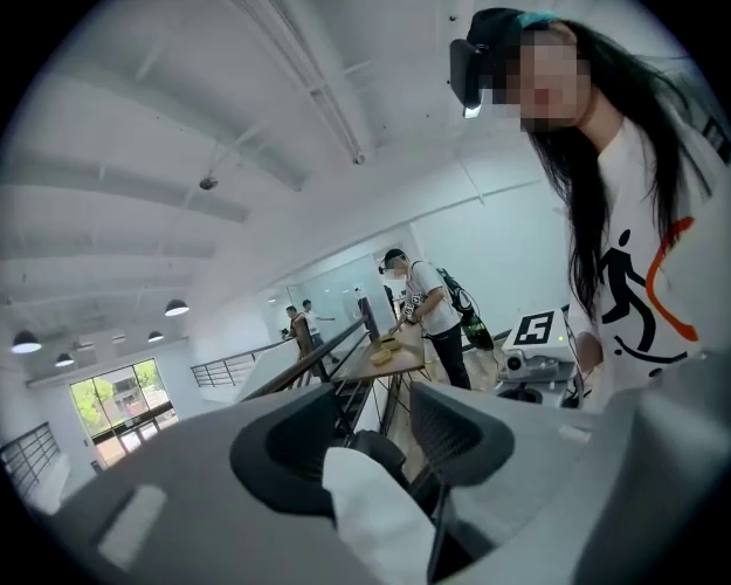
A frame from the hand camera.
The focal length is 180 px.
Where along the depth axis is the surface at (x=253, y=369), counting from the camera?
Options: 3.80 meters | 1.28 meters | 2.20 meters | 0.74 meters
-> 2.20 meters
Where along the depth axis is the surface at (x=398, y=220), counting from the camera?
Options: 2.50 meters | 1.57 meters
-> 2.50 meters
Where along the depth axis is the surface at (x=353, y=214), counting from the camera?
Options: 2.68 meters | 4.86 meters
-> 2.68 meters
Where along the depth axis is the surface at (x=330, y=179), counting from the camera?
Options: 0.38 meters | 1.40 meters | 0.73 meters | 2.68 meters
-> 2.68 meters
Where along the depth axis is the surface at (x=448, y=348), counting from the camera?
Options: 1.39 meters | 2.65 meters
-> 1.39 meters
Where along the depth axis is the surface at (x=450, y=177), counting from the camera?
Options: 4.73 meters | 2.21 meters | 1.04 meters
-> 2.21 meters
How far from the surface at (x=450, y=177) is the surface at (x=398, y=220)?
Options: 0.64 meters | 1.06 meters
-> 1.06 meters
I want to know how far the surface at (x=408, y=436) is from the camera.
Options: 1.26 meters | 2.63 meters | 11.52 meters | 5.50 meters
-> 1.26 meters
